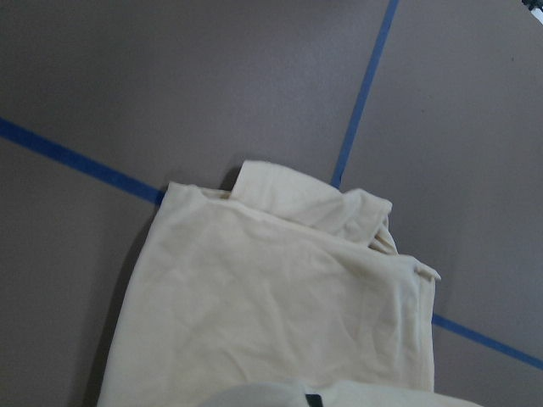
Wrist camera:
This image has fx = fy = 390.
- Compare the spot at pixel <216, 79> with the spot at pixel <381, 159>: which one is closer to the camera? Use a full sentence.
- In the depth comparison of the spot at pixel <216, 79> and the spot at pixel <381, 159>, the closer one is the spot at pixel <216, 79>.
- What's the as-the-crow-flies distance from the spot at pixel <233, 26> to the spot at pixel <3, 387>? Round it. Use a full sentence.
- The distance of the spot at pixel <233, 26> from the spot at pixel <3, 387> is about 0.29 meters.
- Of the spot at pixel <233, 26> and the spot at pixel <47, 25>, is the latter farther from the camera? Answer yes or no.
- No.
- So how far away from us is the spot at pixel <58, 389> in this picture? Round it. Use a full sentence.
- The estimated depth of the spot at pixel <58, 389> from the camera is 0.24 meters.
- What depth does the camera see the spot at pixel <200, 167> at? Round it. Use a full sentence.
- In this image, the depth of the spot at pixel <200, 167> is roughly 0.29 meters.
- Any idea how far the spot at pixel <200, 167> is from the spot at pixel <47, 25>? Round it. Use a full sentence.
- Between the spot at pixel <200, 167> and the spot at pixel <47, 25>, the distance is 0.13 meters.
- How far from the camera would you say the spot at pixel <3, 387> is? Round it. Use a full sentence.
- The spot at pixel <3, 387> sits 0.23 meters from the camera.
